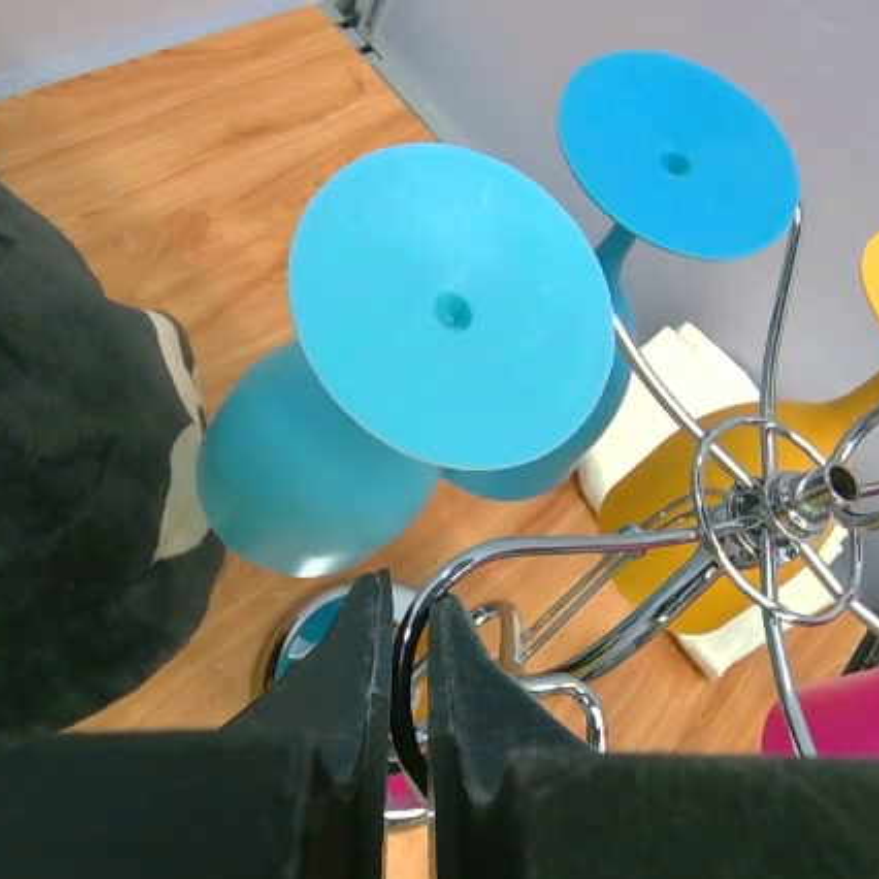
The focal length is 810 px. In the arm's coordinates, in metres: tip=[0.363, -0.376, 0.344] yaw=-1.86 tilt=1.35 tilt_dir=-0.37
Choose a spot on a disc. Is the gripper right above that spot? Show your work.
Disc: at (452, 300)
Spot straight below the gripper: (197, 792)
Error right in the image: about 0.004 m
Error up in the image: about 0.067 m
Image right, in the arm's axes = (cos(yaw), sin(yaw)) = (cos(-1.86), sin(-1.86)) = (-0.285, -0.958)
Image up, in the arm's axes = (-sin(yaw), cos(yaw)) = (0.958, -0.285)
Move = error right * image right + error up * image up = 0.004 * (-0.285, -0.958) + 0.067 * (0.958, -0.285) = (0.063, -0.023) m
Target = tip + move = (0.363, -0.376) + (0.063, -0.023) = (0.426, -0.399) m
Length of the move = sqrt(0.063^2 + (-0.023)^2) = 0.067 m
Lined up (within 0.02 m)? 0.067 >= 0.02, so no
